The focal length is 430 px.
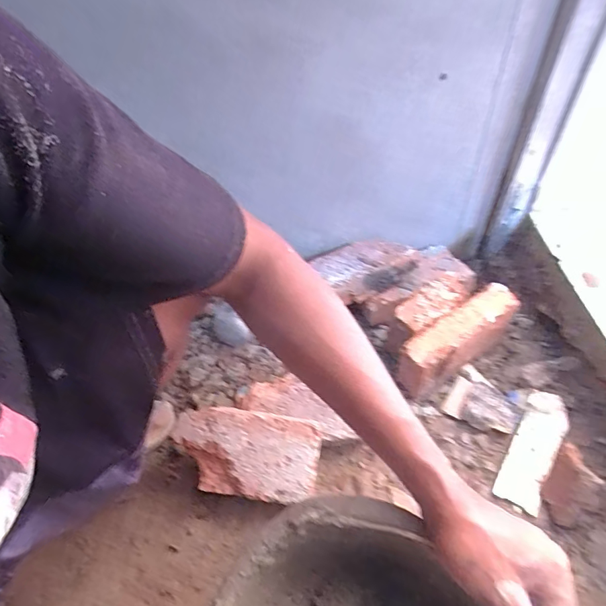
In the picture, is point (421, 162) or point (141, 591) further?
point (421, 162)

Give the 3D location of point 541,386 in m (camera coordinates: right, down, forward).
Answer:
(0.354, 0.124, 0.643)

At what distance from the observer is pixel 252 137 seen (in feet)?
2.105

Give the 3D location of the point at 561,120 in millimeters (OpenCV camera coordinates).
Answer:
(359, -254, 602)

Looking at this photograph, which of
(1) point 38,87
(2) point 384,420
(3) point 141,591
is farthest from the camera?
(3) point 141,591

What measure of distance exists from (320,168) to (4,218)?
0.537m

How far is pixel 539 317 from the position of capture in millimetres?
714

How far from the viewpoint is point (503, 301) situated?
0.637 meters

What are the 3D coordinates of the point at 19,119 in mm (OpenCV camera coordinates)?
(-122, -79, 186)

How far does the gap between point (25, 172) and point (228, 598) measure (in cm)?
36.5

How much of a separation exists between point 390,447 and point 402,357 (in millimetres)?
281

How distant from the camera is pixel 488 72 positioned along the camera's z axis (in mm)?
565

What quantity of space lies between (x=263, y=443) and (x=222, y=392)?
0.556 ft

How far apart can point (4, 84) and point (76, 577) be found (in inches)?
22.43

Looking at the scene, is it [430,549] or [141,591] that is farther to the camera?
[141,591]

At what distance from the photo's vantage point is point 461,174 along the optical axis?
0.719 meters

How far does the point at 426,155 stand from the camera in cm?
68.9

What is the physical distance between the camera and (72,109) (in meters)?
0.209

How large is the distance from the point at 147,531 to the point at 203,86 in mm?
605

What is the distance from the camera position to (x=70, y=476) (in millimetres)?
374

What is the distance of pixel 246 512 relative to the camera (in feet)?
1.839

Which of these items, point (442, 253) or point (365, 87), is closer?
point (365, 87)

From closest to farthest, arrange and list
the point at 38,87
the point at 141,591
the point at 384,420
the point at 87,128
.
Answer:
the point at 38,87 → the point at 87,128 → the point at 384,420 → the point at 141,591
